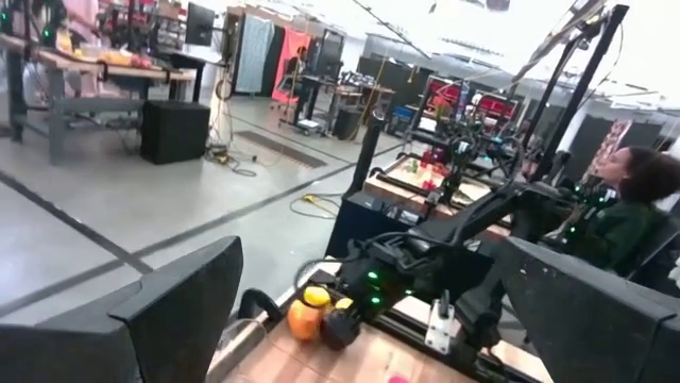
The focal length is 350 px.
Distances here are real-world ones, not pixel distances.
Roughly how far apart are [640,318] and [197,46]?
443.4 cm

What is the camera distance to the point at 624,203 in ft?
5.53

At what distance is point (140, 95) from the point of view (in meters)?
3.41

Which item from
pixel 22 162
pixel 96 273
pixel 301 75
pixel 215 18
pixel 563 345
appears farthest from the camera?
pixel 301 75

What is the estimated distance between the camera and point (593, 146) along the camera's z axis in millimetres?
5064

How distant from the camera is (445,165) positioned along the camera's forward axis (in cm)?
240.8

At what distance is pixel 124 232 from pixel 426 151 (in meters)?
2.14

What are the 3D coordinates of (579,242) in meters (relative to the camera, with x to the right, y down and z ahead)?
(1.182, 0.237, 1.697)

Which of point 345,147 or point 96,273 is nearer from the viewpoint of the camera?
point 96,273

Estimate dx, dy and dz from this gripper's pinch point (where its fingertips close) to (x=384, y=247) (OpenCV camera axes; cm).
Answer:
(5.7, 6.6, 44.5)

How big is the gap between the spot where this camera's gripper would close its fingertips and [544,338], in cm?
5.0

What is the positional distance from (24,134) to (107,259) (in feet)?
6.99

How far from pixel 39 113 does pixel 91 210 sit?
1.49m

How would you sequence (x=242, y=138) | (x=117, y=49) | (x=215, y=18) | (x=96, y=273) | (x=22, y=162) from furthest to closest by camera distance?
1. (x=242, y=138)
2. (x=215, y=18)
3. (x=117, y=49)
4. (x=22, y=162)
5. (x=96, y=273)

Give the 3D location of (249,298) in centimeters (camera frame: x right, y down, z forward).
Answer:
(-19.2, 21.5, 71.0)

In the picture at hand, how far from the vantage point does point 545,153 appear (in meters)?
1.55

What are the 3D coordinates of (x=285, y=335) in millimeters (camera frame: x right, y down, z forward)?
(-111, 277, 673)

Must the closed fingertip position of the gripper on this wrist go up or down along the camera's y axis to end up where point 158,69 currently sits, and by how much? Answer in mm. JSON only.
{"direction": "up", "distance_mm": 1185}

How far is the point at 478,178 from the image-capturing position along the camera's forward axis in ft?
7.80

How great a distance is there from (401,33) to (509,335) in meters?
4.33

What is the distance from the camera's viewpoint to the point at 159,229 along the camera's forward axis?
7.779ft

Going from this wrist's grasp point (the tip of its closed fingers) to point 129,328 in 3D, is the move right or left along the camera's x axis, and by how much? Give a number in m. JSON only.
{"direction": "left", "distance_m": 0.046}

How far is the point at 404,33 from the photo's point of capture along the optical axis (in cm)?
501.4

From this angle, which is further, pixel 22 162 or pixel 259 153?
pixel 259 153

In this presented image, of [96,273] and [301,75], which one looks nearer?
[96,273]

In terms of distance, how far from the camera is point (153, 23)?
3.33 meters

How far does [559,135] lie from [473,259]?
2.202 ft
